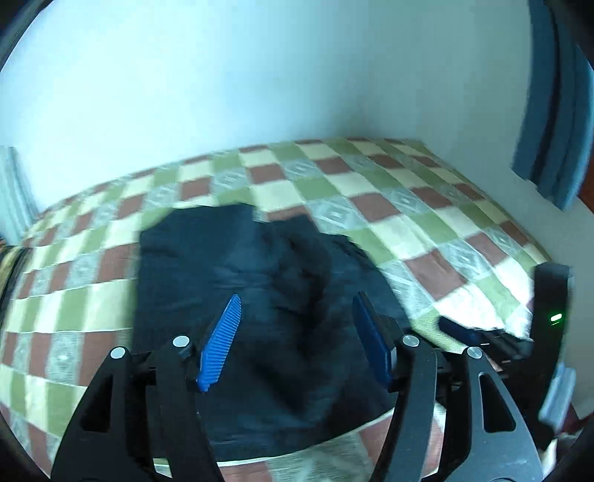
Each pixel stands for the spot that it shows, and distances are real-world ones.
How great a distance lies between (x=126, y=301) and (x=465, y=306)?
22.89 inches

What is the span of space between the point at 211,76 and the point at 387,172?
2.129ft

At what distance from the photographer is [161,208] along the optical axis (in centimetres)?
49.1

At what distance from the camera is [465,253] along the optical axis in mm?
389

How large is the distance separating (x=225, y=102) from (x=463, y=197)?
82.7 centimetres

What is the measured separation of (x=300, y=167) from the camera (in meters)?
0.630

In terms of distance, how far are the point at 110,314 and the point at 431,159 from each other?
1076mm

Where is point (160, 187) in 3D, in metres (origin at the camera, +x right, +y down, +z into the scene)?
(-0.390, -0.152, 0.558)

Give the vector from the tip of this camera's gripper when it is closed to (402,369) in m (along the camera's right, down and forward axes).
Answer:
(0.036, 0.009, -0.068)

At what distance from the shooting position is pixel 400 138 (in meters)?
0.914

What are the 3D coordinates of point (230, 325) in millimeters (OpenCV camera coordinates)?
(-31, 40, 101)

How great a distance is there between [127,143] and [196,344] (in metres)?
0.866

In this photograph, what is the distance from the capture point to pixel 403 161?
709 millimetres

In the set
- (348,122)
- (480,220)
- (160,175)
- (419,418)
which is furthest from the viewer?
(348,122)

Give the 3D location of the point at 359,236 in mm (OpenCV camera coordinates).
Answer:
(122, -8, 435)

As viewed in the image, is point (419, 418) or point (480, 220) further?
point (480, 220)

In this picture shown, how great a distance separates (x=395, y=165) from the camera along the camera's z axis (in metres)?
0.674

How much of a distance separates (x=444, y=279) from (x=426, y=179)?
0.408 meters

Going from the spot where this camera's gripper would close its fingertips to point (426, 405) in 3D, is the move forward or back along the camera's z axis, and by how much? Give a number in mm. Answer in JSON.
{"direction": "back", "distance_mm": 88}

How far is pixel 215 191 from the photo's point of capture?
1.784 feet

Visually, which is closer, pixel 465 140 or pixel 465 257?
pixel 465 257

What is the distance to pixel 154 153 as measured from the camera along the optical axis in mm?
662

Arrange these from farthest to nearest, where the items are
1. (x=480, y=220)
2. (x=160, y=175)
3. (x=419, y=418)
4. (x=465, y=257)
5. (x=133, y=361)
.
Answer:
(x=160, y=175), (x=480, y=220), (x=465, y=257), (x=133, y=361), (x=419, y=418)

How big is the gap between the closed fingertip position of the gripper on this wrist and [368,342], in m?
0.053

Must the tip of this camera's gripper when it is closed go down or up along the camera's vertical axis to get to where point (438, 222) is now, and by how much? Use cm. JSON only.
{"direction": "up", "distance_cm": 7.8}

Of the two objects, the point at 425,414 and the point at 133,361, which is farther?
the point at 133,361

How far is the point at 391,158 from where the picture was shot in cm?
71.2
